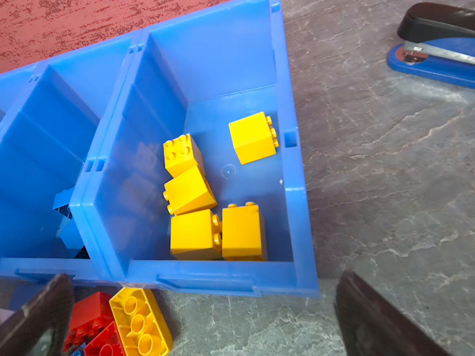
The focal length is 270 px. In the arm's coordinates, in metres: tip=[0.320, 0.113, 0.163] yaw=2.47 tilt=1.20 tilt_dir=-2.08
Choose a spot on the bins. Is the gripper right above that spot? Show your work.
Bins: pixel (212, 280)
Where the gripper would land: (278, 340)
Error right in the image ≈ -0.028 m
Error up in the image ≈ 0.026 m
Image right, in the arm's axes = (cos(yaw), sin(yaw)) = (cos(2.47), sin(2.47)) = (-0.783, 0.622)
Image up, in the arm's axes = (-sin(yaw), cos(yaw)) = (-0.622, -0.783)
Move = error right * image right + error up * image up = -0.028 * (-0.783, 0.622) + 0.026 * (-0.622, -0.783) = (0.006, -0.038) m
Goal = tip + move = (0.320, 0.113) + (0.006, -0.038) = (0.326, 0.075) m
Distance to move = sqrt(0.006^2 + (-0.038)^2) = 0.038 m
Lined up (within 0.02 m)? 0.038 >= 0.02, so no
